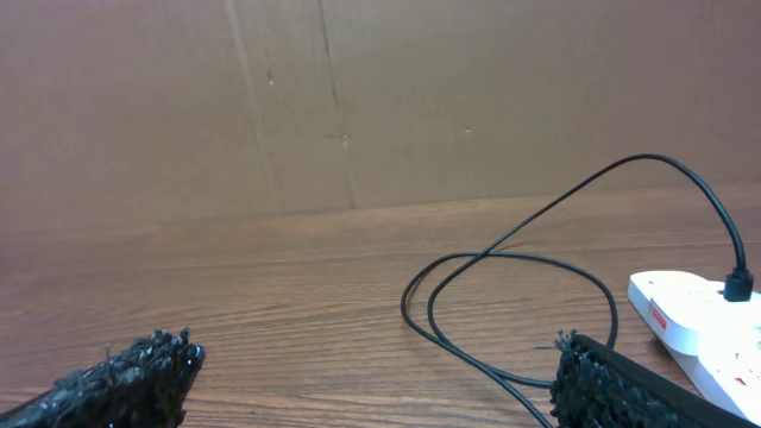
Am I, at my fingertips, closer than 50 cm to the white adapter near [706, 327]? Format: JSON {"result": true}
